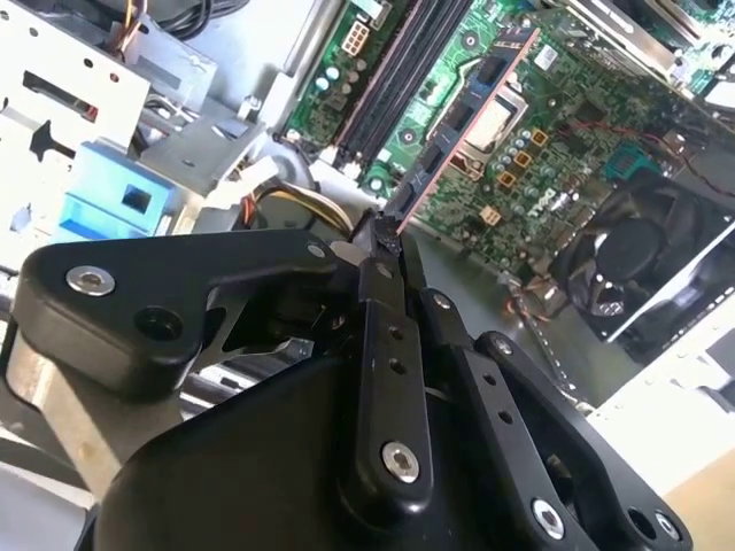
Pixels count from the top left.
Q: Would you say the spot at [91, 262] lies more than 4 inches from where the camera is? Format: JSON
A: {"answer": false}
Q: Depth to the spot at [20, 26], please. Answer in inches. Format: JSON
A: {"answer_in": 6.7}
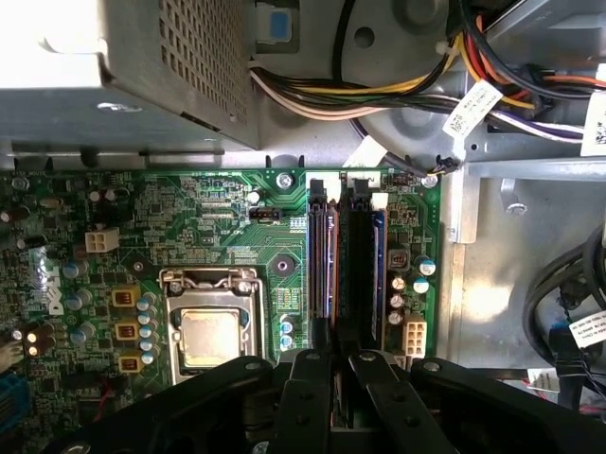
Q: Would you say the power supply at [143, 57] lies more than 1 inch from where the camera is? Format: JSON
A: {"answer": true}
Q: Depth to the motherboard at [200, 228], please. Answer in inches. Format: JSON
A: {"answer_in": 7.5}
